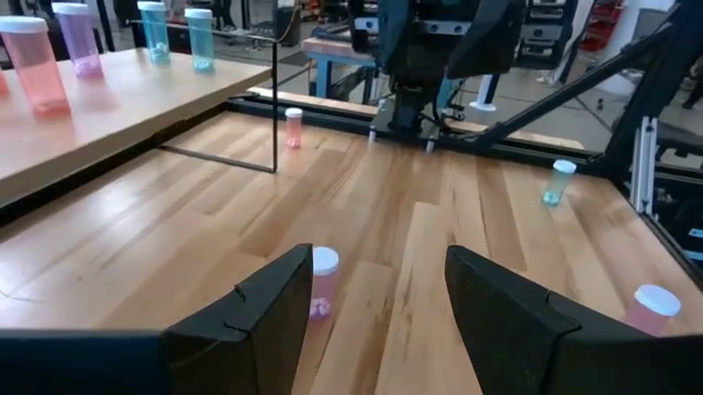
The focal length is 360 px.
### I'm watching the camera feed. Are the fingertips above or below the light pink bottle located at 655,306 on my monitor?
Above

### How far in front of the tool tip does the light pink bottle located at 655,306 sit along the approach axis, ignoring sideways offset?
Approx. 13.0 centimeters

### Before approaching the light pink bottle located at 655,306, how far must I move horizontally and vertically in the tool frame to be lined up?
22.0 centimeters right, 11.3 centimeters down

